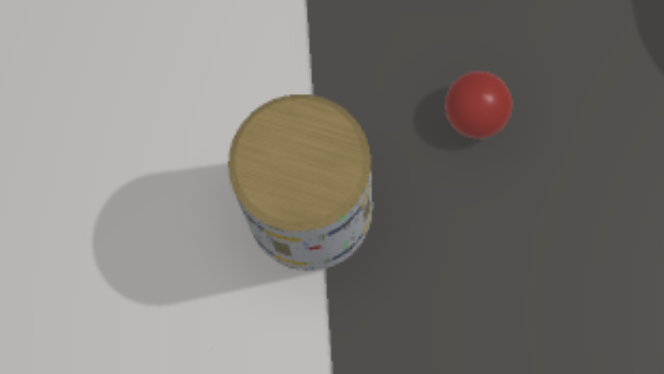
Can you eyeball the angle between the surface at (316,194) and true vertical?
90 deg.
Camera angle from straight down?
15 deg.
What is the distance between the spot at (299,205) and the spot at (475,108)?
6in.
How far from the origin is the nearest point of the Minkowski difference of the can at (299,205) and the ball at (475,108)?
2in.
